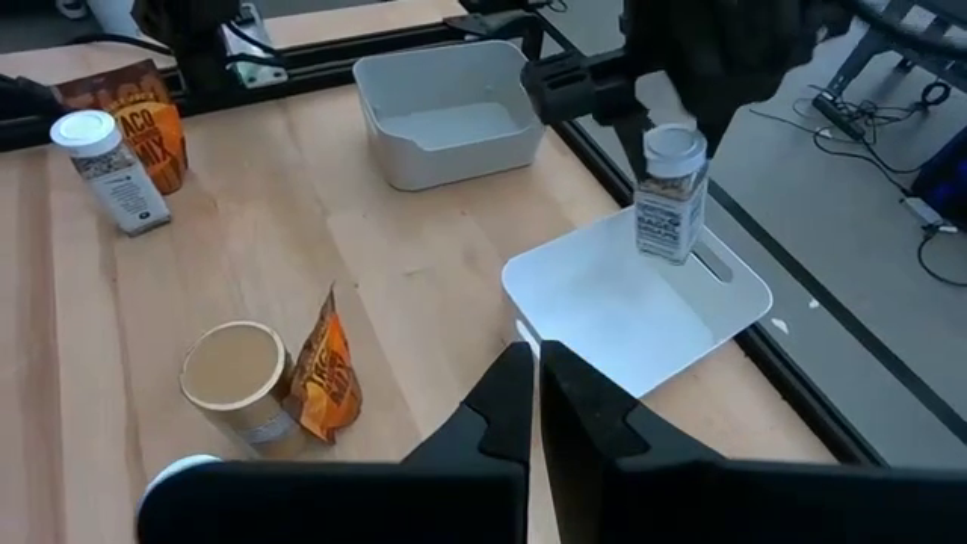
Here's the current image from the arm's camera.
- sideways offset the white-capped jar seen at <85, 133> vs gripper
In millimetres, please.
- Estimate: 329 mm to the left.
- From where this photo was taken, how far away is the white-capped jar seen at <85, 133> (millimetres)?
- 384 mm or so.
